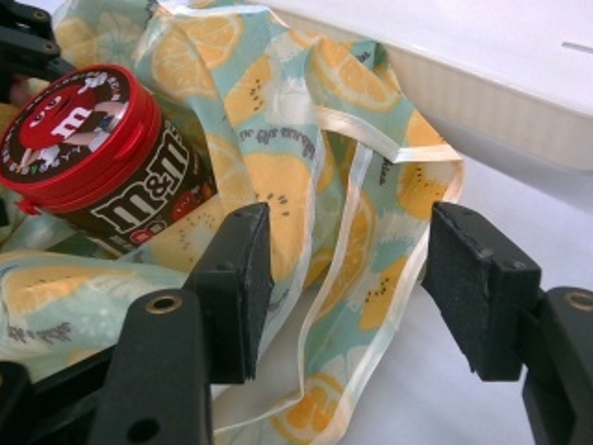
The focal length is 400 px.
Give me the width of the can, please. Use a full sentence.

The can measures 0.057 m across.

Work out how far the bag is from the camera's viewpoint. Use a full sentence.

In camera coordinates, the bag has a depth of 0.137 m.

